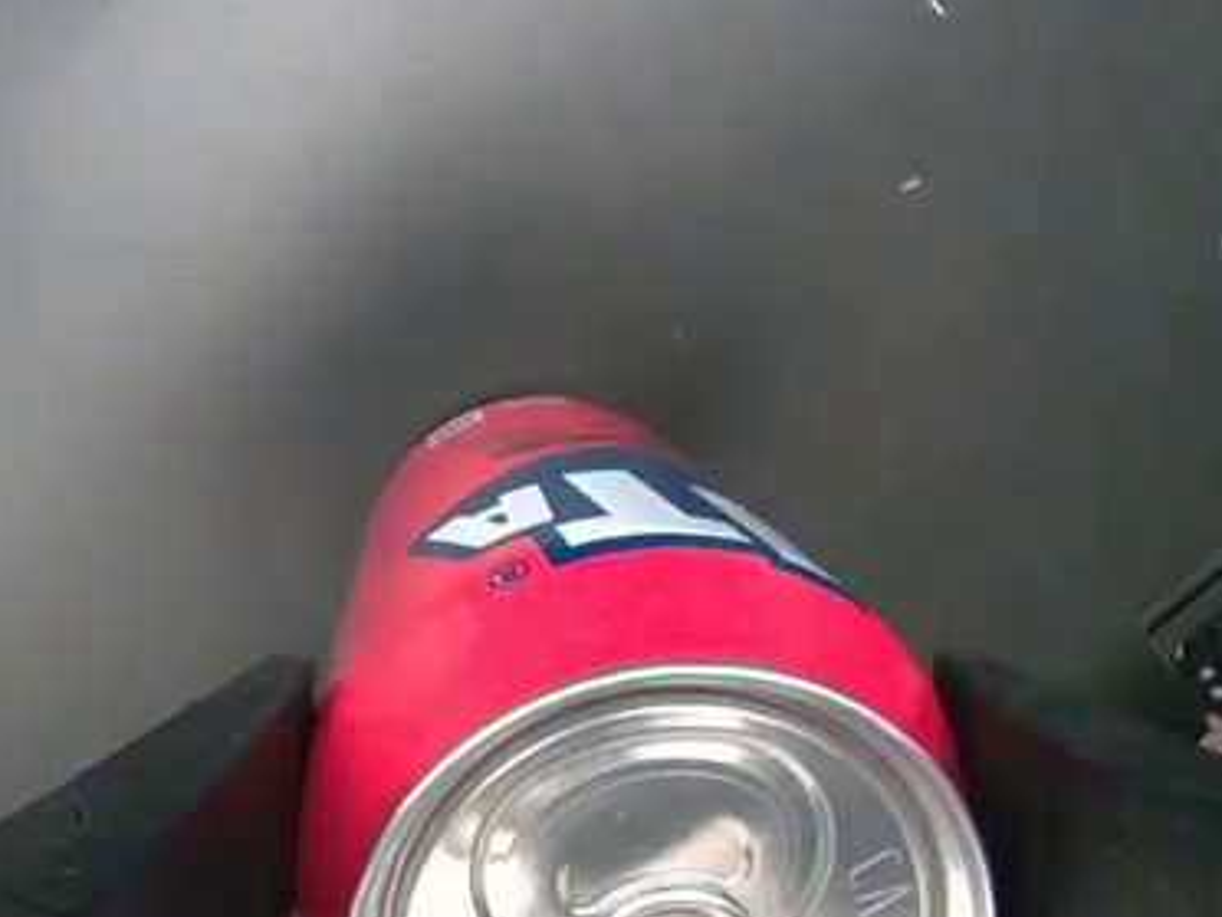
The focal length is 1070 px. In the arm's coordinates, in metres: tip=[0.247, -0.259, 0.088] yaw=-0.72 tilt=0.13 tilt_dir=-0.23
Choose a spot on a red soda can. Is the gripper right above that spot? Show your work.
Red soda can: pixel (612, 606)
Where the gripper would land: (619, 707)
Gap right in the picture: about -0.005 m
Gap up in the picture: about 0.019 m
Picture right, in the arm's axes = (cos(yaw), sin(yaw)) = (cos(-0.72), sin(-0.72)) = (0.752, -0.659)
Picture up, in the arm's axes = (-sin(yaw), cos(yaw)) = (0.659, 0.752)
Move = gap right * picture right + gap up * picture up = -0.005 * (0.752, -0.659) + 0.019 * (0.659, 0.752) = (0.009, 0.018) m
Target = tip + move = (0.247, -0.259) + (0.009, 0.018) = (0.256, -0.241) m
Distance to move = sqrt(0.009^2 + 0.018^2) = 0.02012 m
Lined up (within 0.02 m)? 0.02012 >= 0.02, so no
